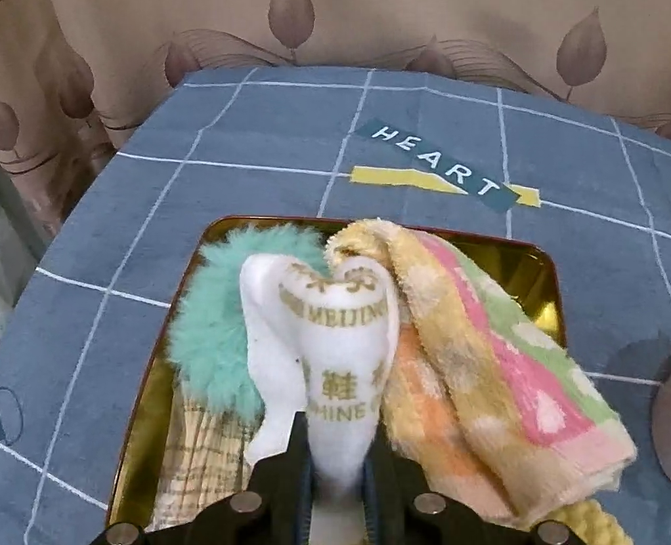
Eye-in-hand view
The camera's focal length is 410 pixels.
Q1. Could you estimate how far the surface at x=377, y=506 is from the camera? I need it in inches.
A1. ~2.8 inches

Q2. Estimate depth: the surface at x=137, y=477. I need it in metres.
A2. ~0.135 metres

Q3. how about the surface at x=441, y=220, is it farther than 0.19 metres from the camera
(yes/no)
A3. yes

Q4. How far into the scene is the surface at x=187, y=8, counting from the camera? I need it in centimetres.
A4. ~34.7 centimetres

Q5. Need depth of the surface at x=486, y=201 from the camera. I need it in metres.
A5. ~0.262 metres

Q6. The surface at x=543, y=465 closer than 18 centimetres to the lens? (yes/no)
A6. yes

